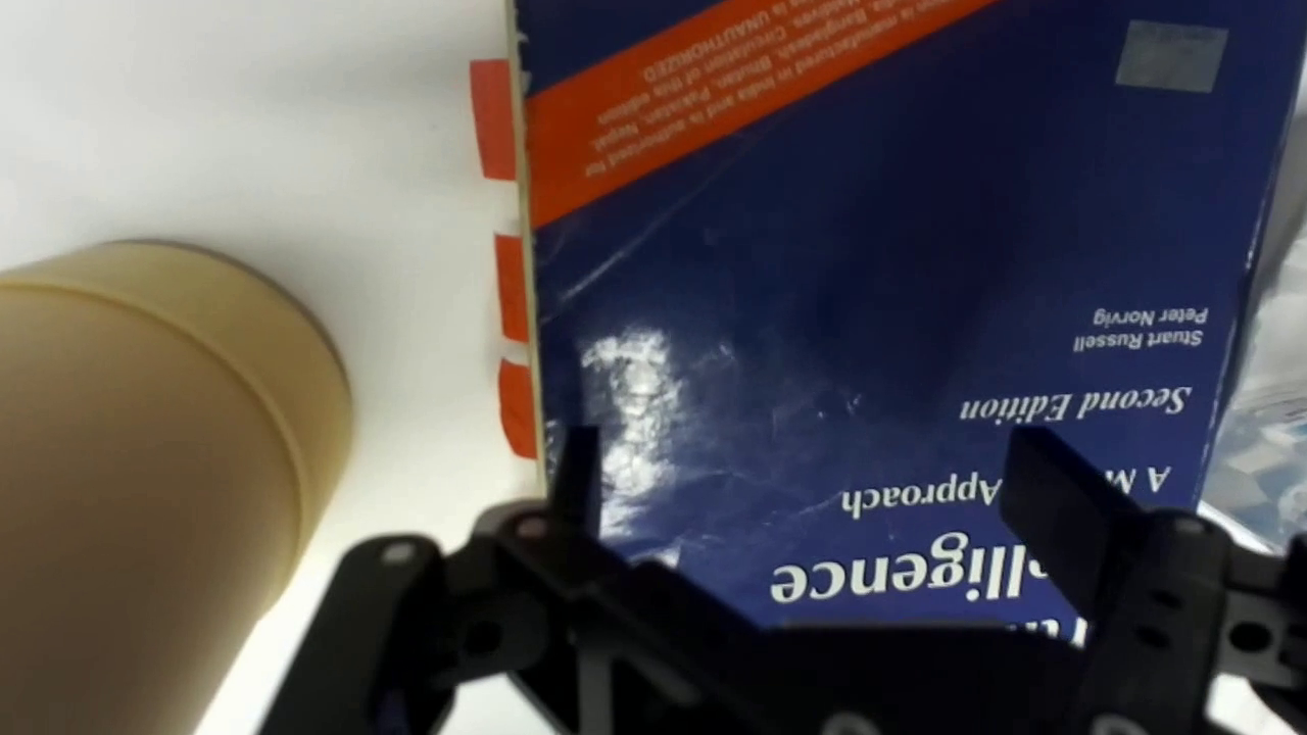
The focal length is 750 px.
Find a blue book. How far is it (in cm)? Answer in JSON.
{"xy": [901, 207], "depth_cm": 16.9}
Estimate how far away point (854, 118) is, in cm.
16.1
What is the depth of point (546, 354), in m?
0.17
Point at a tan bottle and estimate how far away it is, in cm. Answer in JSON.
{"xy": [175, 394], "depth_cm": 14.0}
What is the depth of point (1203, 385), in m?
0.20
